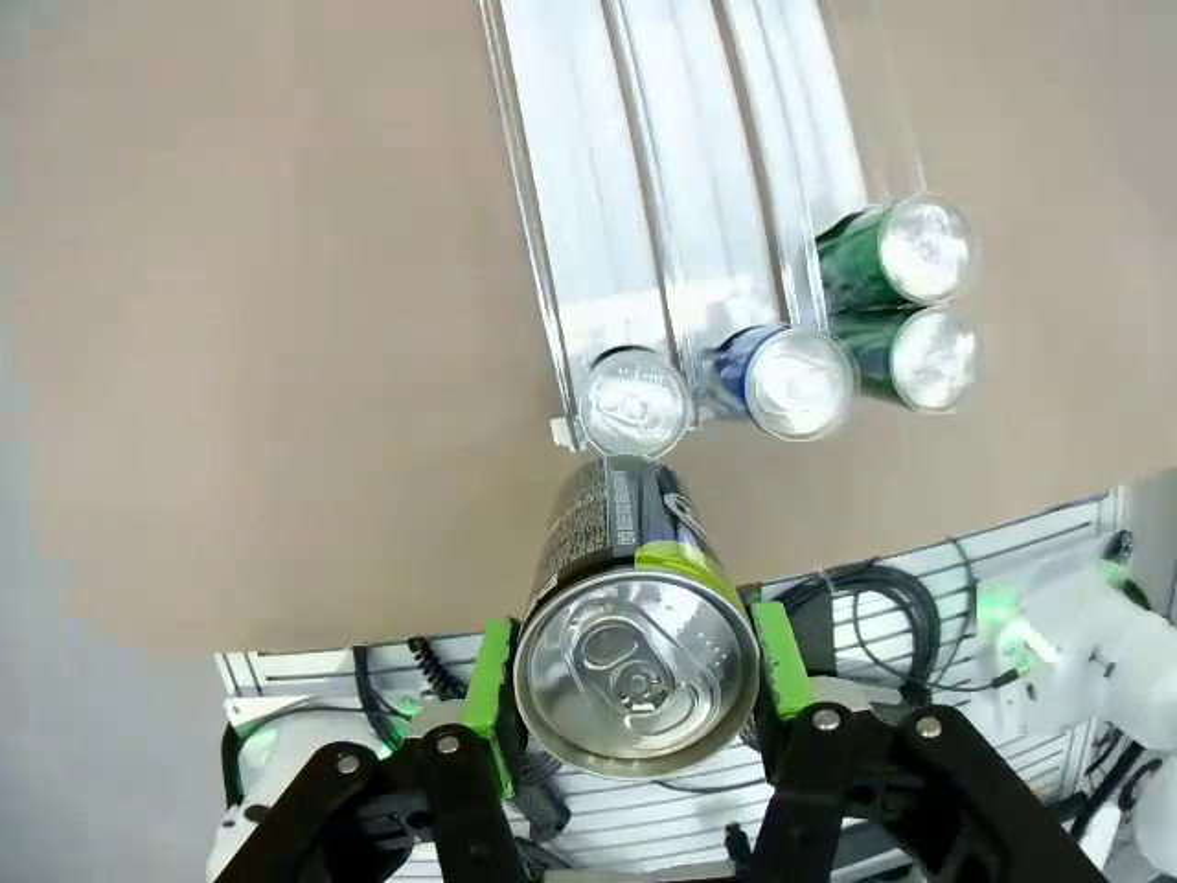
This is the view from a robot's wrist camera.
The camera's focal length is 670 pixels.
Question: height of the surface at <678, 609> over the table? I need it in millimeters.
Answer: 316 millimeters

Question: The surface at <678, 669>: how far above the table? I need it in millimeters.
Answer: 318 millimeters

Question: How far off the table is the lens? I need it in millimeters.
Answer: 430 millimeters

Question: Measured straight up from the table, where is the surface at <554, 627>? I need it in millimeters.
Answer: 316 millimeters

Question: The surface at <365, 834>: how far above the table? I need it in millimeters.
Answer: 350 millimeters

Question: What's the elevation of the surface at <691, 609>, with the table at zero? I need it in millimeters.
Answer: 316 millimeters

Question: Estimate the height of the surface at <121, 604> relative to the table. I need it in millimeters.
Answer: 0 millimeters

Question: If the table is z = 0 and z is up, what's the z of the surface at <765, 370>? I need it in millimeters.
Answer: 143 millimeters

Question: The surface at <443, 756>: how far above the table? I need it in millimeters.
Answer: 341 millimeters

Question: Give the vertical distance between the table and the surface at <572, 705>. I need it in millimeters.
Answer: 317 millimeters

